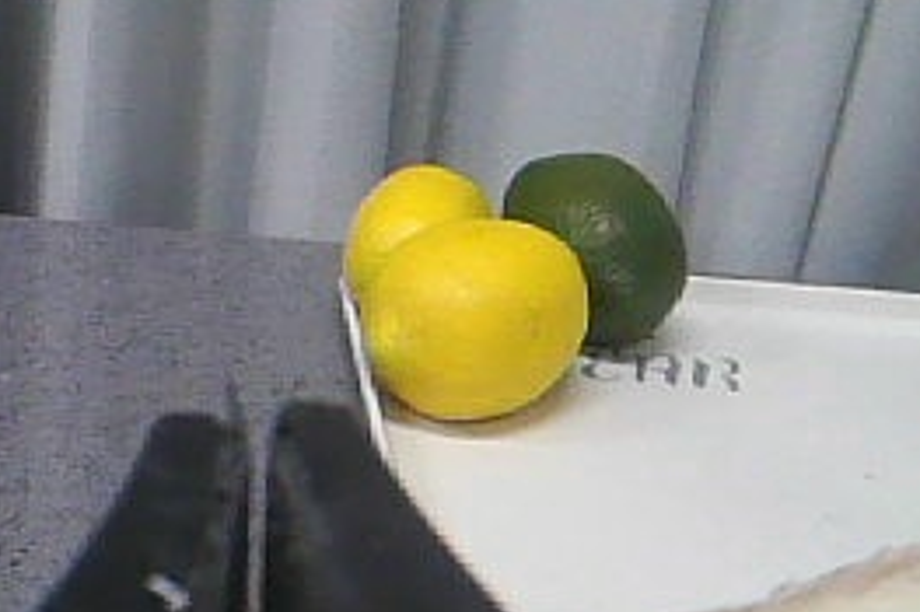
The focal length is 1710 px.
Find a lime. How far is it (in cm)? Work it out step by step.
Pixel: (599, 236)
Opposite edges: (556, 155), (657, 326)
Size in pixels = sqrt((657 - 556)^2 + (326 - 155)^2) = 199 px
Physical size ≈ 7.3 cm
Distance from the camera = focal length * physical size / size in pixels = 1710 * 7.3 / 199 = 62.7 cm
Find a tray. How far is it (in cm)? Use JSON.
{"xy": [879, 480], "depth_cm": 54.7}
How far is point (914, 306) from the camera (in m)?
0.686
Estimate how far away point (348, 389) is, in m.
0.586
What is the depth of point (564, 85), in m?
0.731
